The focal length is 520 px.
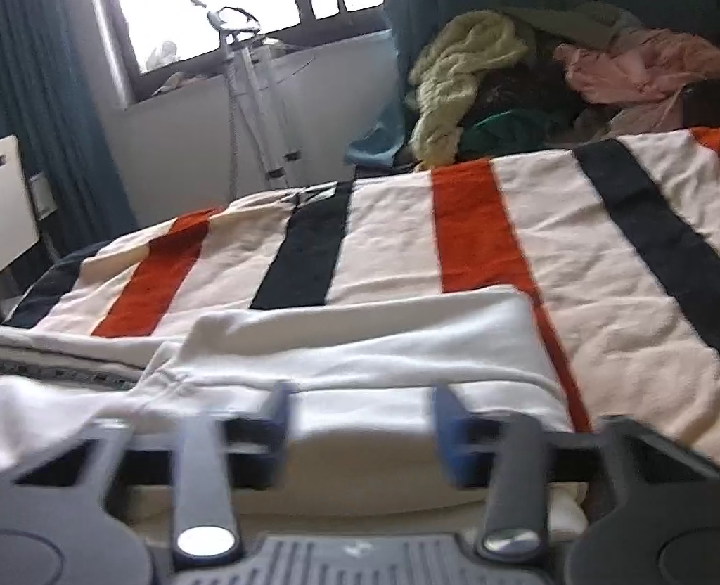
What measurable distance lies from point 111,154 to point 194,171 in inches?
14.63

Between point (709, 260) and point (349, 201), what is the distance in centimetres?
50.0

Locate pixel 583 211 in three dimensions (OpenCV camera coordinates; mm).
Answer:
(264, -94, 576)

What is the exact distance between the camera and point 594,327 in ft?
1.293

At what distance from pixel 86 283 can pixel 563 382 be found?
2.200 ft

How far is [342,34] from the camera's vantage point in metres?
1.759

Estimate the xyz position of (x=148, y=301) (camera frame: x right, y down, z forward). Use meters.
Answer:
(-0.268, 0.014, 0.630)

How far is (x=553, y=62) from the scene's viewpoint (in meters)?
1.322

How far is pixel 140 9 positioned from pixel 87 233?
0.923 metres

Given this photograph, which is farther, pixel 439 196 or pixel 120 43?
pixel 120 43

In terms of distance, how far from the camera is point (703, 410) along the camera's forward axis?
27.8cm

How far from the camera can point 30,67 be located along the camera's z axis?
1.587 meters

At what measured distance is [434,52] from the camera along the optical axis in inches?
58.57

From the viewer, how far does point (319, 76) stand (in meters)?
1.742

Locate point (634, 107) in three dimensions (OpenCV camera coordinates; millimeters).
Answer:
(715, -473, 1169)

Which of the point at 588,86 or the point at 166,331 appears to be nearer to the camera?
the point at 166,331

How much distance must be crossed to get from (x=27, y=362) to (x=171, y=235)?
322 mm

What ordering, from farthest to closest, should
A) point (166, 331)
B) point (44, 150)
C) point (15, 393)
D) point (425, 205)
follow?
point (44, 150)
point (425, 205)
point (166, 331)
point (15, 393)

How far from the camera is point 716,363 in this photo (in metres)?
0.313

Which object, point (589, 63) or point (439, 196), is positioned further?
point (589, 63)

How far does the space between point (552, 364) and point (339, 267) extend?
1.007 feet

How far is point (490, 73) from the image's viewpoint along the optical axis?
1360 millimetres

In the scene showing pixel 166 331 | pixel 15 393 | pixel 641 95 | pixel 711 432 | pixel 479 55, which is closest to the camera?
pixel 711 432
